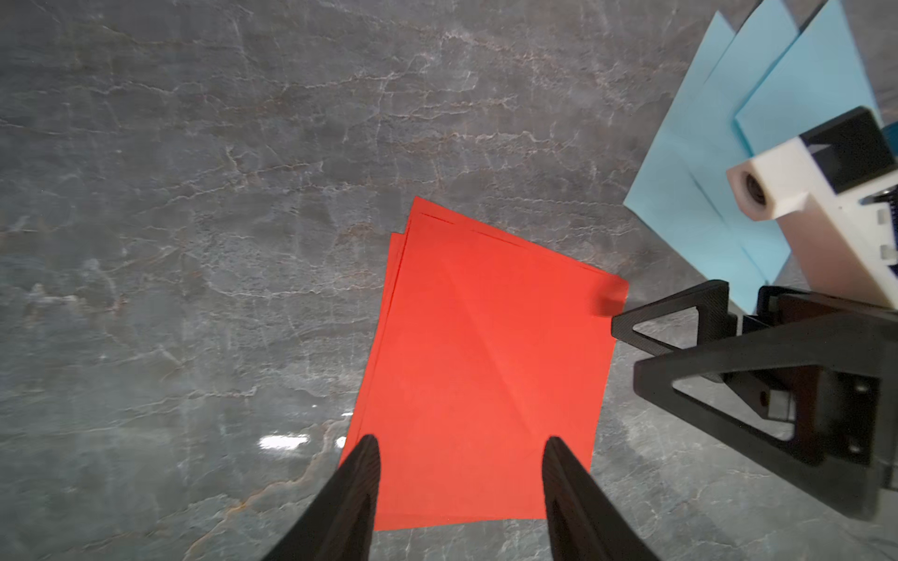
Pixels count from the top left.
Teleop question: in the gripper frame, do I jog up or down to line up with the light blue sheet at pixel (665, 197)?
Shift up.
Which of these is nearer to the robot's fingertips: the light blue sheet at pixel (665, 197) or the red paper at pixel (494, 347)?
The answer is the red paper.
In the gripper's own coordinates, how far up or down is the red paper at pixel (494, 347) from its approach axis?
The gripper should go 6.2 cm down.
